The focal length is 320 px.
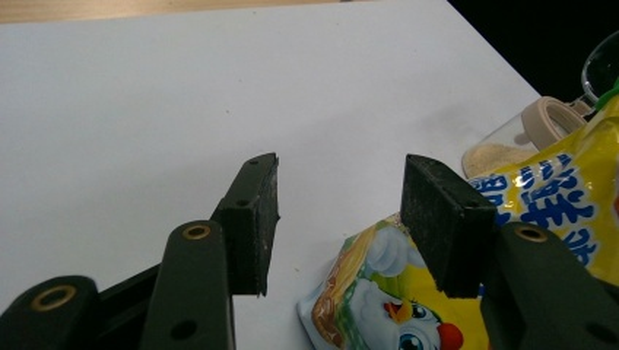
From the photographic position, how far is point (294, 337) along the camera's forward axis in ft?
0.629

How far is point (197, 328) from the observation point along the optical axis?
48mm

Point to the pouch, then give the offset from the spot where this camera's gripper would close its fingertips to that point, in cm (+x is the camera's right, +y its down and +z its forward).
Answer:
[380,292], offset (2.2, 5.2, 3.3)

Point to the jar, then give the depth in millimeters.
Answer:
(520, 134), 290 millimeters

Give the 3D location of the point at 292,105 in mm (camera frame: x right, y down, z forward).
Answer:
(-16, -64, 291)

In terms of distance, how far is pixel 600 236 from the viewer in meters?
0.105

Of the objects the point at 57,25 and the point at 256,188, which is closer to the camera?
the point at 256,188

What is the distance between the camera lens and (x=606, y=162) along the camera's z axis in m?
0.109

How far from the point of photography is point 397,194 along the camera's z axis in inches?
11.30

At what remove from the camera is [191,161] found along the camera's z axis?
22.4 cm

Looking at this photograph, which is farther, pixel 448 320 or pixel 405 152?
pixel 405 152

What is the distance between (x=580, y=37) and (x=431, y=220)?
80.1cm

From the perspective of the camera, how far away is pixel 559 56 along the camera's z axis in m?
0.676

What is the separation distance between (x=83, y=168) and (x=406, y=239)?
0.633 ft

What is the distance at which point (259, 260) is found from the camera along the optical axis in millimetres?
81

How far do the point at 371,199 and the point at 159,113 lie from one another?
18.1 centimetres

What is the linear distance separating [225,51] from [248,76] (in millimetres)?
33

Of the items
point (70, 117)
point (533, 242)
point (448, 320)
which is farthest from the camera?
point (70, 117)

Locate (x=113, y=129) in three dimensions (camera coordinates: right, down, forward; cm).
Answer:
(-13.3, -3.1, 21.3)
